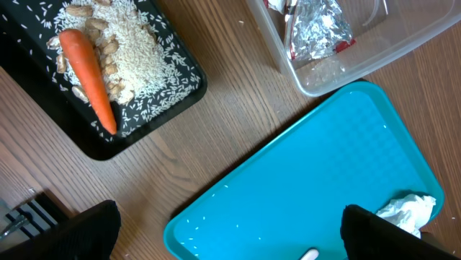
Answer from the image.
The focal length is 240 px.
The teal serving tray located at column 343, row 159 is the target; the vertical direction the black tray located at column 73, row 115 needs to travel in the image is down.
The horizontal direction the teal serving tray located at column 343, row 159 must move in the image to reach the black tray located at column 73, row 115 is left.
